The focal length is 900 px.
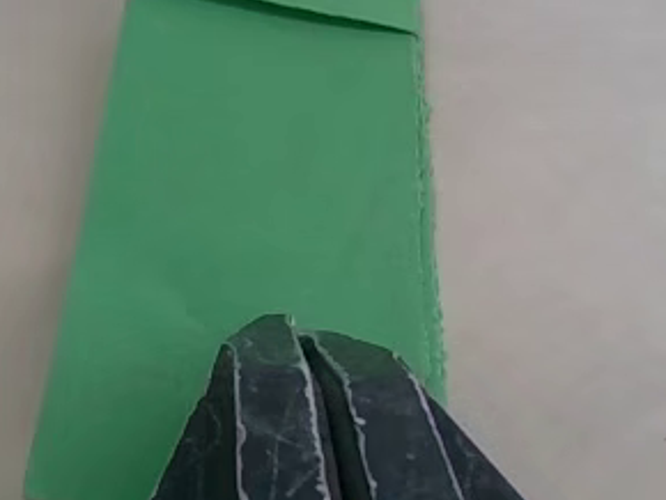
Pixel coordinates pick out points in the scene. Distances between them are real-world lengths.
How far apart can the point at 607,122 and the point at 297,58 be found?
4.3cm

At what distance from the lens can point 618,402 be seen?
0.107 metres

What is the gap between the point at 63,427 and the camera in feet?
0.314

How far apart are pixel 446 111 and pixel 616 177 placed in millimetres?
24

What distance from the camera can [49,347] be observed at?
11.0 cm

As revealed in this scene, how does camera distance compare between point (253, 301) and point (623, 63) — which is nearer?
point (253, 301)

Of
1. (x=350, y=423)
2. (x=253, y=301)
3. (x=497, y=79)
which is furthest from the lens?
(x=497, y=79)

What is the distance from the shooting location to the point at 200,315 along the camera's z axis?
0.105 m

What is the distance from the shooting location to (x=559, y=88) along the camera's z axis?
12.8cm

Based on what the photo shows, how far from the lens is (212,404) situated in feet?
0.258

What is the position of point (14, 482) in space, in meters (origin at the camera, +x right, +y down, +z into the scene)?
(-0.037, 0.027, 0.101)

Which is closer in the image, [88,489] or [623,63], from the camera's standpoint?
[88,489]

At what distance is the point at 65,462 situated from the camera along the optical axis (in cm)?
9.4

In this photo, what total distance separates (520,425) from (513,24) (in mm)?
59

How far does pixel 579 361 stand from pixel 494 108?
0.121 ft

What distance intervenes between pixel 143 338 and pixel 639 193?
0.066 meters

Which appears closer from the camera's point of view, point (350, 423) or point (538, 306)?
point (350, 423)

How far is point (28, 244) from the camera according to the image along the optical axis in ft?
0.381

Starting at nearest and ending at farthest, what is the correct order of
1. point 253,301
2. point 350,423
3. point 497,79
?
1. point 350,423
2. point 253,301
3. point 497,79

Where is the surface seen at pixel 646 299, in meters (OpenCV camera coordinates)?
(0.038, 0.006, 0.114)

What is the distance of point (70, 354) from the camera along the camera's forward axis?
10.0 centimetres

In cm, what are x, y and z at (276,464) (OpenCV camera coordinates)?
(-0.4, 1.6, 6.7)

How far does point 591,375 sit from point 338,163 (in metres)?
0.040
